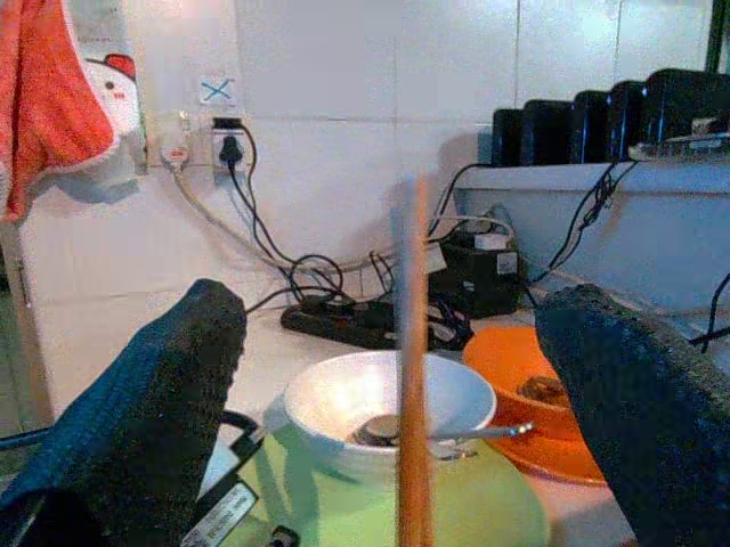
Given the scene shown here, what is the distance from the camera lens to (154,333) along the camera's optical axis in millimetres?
74

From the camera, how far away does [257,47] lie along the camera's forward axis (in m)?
0.725

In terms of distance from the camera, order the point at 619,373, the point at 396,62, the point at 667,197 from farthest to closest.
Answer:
the point at 396,62, the point at 667,197, the point at 619,373

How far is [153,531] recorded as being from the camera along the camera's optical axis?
0.063 metres

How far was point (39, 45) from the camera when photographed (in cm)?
57.2

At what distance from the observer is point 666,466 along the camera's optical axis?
0.213ft

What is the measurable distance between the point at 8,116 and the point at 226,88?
0.285m

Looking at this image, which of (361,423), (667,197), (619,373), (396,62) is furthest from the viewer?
(396,62)

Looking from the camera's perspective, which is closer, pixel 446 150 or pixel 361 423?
pixel 361 423

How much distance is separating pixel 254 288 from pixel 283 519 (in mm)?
526

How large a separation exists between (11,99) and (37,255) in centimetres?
21.9

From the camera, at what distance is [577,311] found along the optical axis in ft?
0.290

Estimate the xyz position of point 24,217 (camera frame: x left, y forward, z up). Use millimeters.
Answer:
(485, 654, 76)

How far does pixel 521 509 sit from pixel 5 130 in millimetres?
697

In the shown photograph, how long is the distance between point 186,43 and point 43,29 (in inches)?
7.07

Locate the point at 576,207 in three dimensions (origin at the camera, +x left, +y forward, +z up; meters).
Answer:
(-0.302, 0.648, 0.088)

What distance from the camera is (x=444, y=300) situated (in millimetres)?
719

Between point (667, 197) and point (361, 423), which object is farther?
point (667, 197)

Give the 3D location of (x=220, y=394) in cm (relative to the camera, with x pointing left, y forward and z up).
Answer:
(2.6, 8.5, -2.3)

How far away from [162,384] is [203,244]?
2.366 feet

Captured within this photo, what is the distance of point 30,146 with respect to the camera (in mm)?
599

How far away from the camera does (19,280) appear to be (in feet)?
2.200

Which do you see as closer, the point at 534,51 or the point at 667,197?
the point at 667,197
